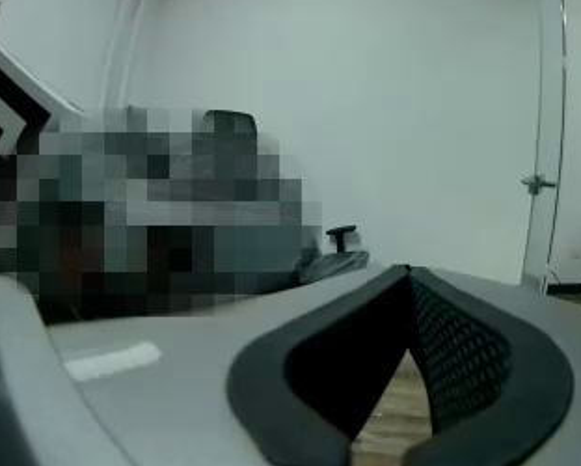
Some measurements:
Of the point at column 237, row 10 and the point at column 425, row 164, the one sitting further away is the point at column 237, row 10.
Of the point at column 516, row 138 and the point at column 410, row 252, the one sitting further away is the point at column 410, row 252.
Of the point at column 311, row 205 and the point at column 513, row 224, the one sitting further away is the point at column 311, row 205.
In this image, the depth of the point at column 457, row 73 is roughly 1.33 m.
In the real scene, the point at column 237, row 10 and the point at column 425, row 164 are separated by 1.90 m, point to point.
